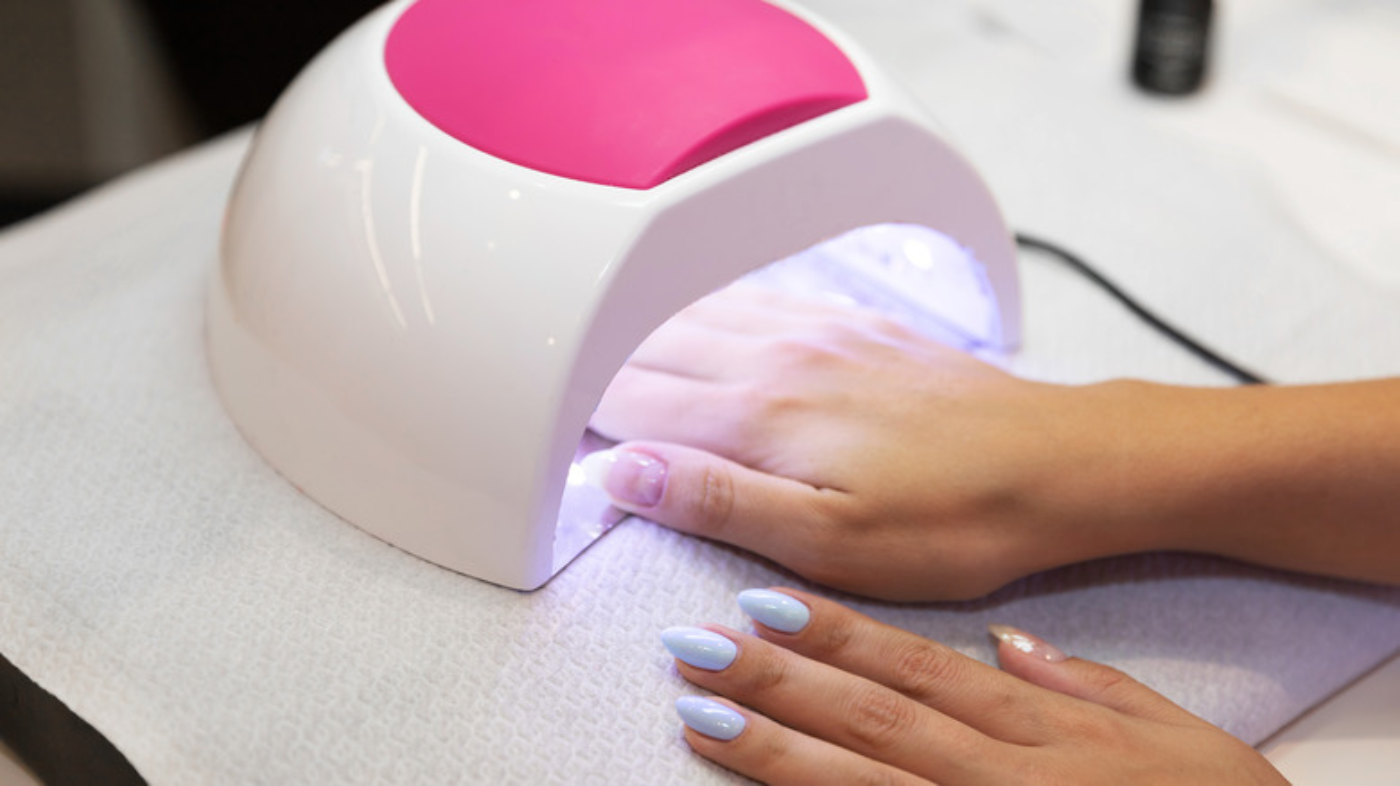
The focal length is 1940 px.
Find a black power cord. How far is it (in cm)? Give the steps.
Position in the image: (1138, 309)
Edge pixels: (1016, 234), (1268, 383)
Span in pixels = sqrt((1268 - 1016)^2 + (383 - 234)^2) = 293 px
Real span ≈ 8.0 cm
Distance from the camera = focal length * real span / span in pixels = 1940 * 8.0 / 293 = 53.0 cm
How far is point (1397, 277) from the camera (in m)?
0.577
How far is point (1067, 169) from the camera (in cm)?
60.8
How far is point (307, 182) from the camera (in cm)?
44.8
